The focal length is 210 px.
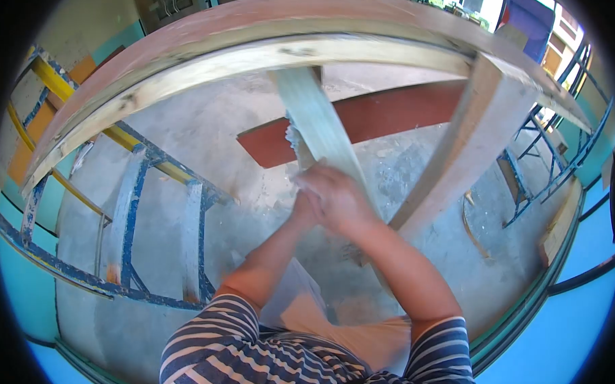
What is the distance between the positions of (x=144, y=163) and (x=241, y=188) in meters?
0.60

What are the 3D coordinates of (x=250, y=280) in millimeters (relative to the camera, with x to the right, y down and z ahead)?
(-114, 176, 378)

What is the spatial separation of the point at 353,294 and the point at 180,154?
1.32m

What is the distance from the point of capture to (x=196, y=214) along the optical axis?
0.70m

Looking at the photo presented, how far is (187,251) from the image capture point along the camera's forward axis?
0.64 meters

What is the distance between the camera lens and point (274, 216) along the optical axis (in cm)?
100.3

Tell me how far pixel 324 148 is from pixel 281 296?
0.42 metres

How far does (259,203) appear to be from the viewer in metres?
1.02

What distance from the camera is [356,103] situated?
53.0cm

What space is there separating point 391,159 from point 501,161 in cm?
76.8

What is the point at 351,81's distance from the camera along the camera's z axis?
1485 mm

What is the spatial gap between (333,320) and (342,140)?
0.71 metres

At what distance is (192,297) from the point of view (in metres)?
0.56

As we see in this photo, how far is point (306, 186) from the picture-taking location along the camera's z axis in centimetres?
30.2

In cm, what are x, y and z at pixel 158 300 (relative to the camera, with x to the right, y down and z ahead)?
(-40.6, 29.1, 39.7)

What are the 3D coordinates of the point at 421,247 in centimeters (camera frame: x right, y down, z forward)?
(56.2, 27.1, 88.9)

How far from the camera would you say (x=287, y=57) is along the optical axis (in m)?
0.13
